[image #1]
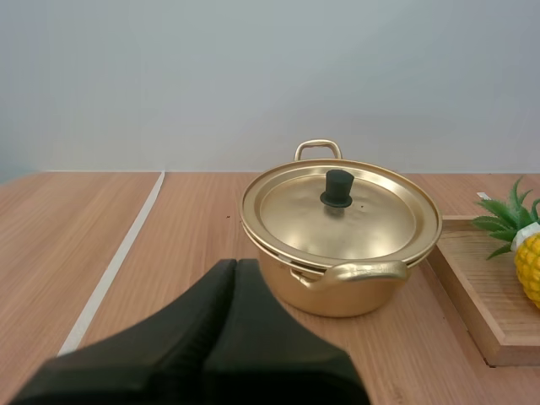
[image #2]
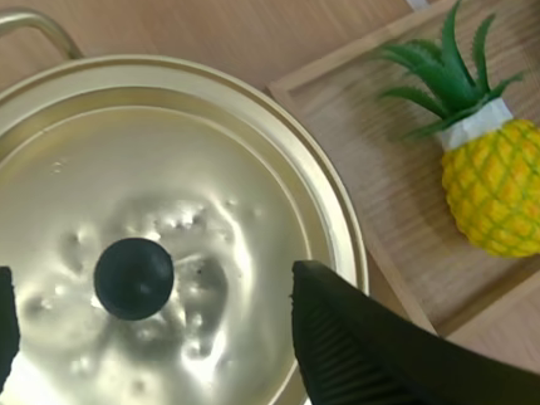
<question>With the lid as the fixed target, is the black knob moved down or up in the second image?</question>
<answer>up</answer>
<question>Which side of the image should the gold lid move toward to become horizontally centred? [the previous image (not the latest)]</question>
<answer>left</answer>
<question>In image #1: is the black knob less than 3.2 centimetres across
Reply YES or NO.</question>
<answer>YES.</answer>
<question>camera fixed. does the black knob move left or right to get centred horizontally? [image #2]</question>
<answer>right</answer>
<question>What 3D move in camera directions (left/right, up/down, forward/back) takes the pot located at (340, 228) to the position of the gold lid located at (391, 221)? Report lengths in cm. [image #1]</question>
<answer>right 4.4 / up 0.5 / forward 1.1</answer>
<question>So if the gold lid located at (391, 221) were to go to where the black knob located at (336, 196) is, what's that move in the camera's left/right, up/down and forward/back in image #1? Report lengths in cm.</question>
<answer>left 4.4 / up 2.1 / forward 0.9</answer>
